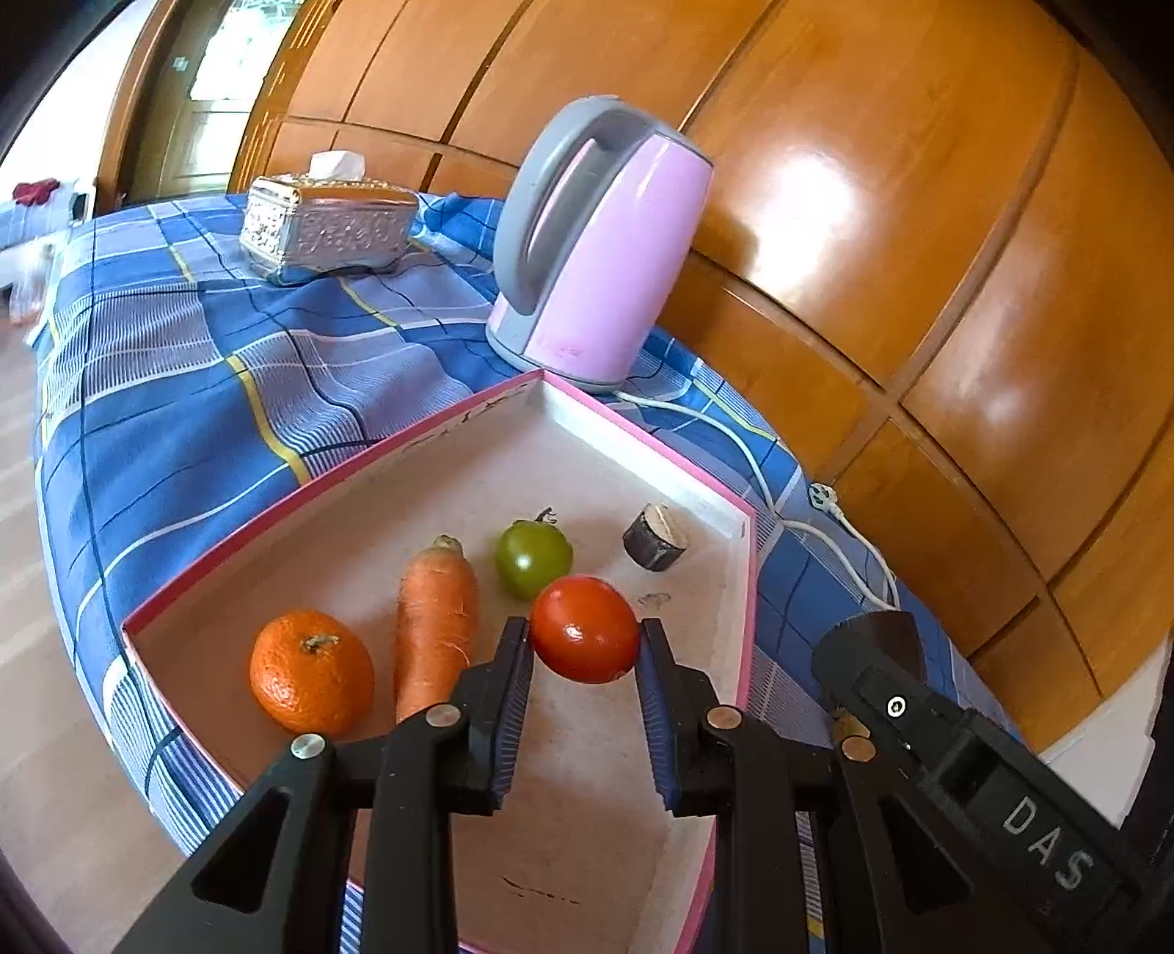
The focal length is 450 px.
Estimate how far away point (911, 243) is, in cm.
34.6
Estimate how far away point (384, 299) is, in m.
0.375
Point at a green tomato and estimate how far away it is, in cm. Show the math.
Pixel: (533, 556)
Opposite edges: (498, 574), (565, 538)
Size in pixels = sqrt((565 - 498)^2 + (574 - 538)^2) = 76 px
Actual size: about 3.2 cm
Depth = focal length * actual size / size in pixels = 450 * 3.2 / 76 = 18.9 cm
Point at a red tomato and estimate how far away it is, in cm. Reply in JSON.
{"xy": [585, 637], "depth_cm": 10.8}
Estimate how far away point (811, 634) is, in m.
0.304
